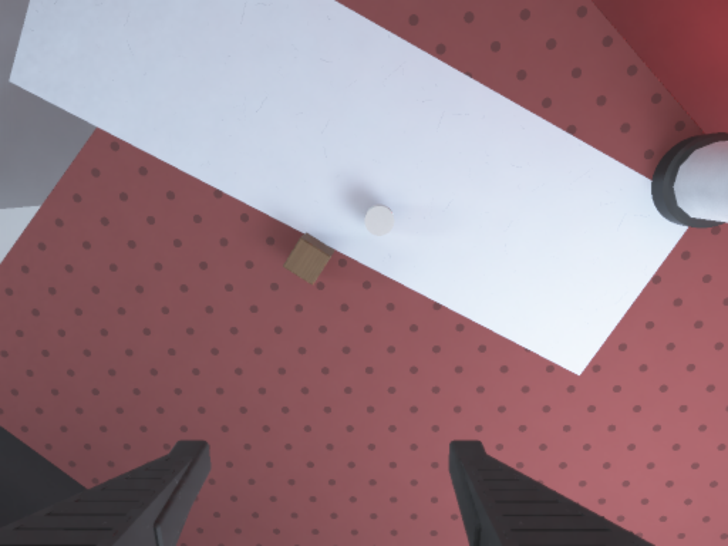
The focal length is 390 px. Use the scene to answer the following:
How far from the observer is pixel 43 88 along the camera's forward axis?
400 mm

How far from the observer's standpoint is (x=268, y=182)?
41.4cm

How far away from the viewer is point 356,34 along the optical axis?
37.7cm

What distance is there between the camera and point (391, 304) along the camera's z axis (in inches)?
17.34

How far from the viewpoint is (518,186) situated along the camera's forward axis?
1.326ft

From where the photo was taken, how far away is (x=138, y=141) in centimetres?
40.9

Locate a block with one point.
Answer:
[309, 258]

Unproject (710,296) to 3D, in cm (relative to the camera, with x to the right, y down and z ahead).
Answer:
(37.2, 2.5, 42.3)

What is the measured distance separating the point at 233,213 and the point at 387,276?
7.04 inches

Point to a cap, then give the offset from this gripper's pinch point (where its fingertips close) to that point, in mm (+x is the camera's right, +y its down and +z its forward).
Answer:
[378,219], offset (24, -100, 288)

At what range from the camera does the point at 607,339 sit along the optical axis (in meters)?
0.440

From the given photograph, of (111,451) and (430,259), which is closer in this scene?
(430,259)

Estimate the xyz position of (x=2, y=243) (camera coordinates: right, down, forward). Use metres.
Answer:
(-1.176, -0.095, 1.280)

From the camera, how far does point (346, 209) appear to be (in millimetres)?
417

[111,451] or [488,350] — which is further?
[111,451]

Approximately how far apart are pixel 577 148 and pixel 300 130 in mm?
279

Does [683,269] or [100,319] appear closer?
[683,269]

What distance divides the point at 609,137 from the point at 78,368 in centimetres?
64.4

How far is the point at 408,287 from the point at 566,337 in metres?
0.186
